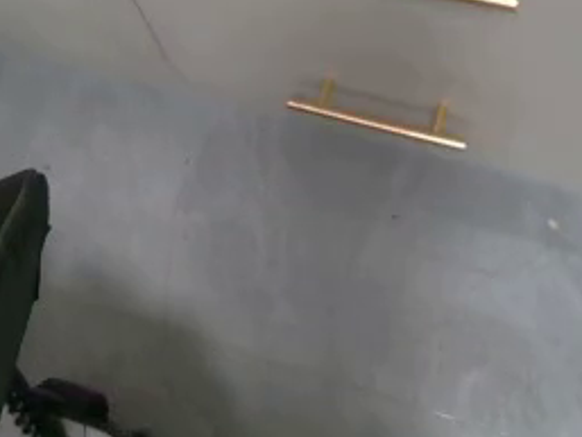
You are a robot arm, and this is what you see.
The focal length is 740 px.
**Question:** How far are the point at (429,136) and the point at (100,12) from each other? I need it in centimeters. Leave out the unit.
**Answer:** 29.0

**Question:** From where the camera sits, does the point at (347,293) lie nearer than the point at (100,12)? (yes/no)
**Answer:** No.

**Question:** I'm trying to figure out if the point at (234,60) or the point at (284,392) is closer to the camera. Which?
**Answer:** point at (234,60)

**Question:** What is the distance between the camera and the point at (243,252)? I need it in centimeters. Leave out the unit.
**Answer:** 80.3

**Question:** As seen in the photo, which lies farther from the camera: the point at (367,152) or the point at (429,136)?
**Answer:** point at (367,152)

